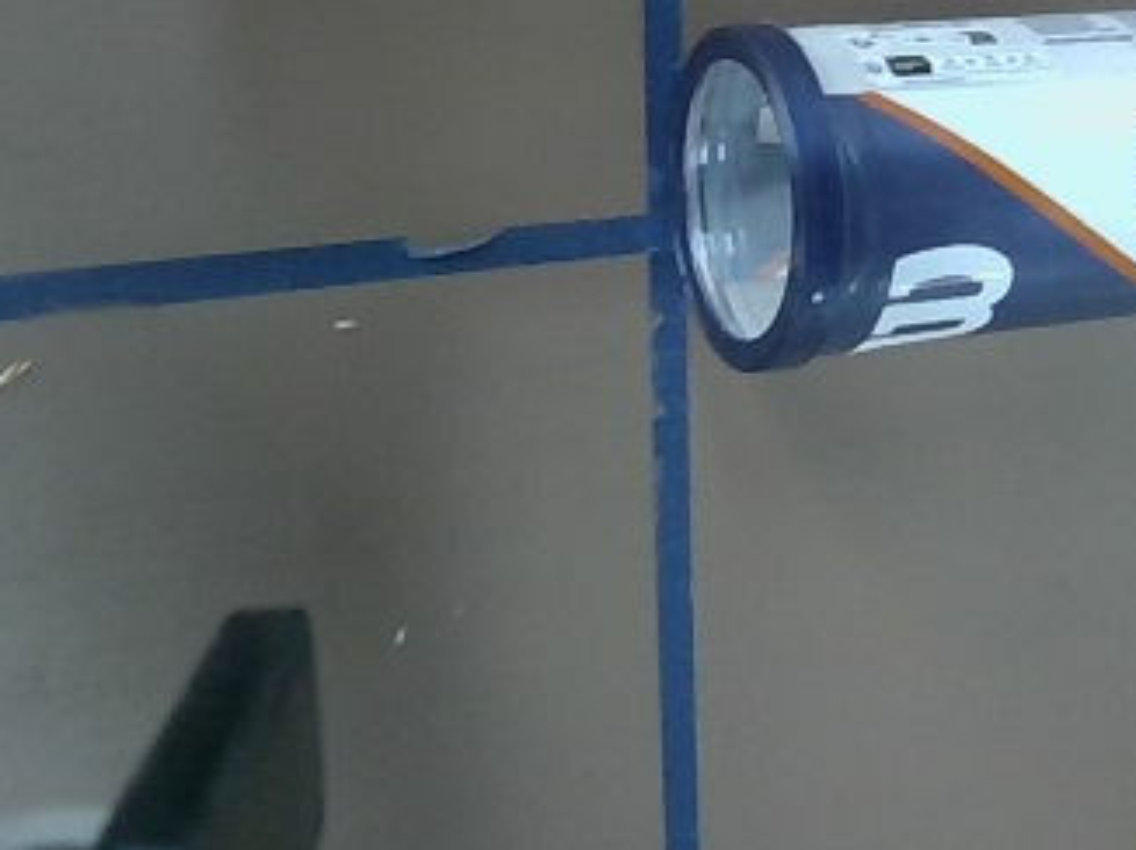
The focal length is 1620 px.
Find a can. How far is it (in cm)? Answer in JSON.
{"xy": [911, 179], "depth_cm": 32.9}
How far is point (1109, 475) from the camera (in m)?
0.450
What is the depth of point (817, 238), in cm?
32.4
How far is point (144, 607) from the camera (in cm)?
35.9
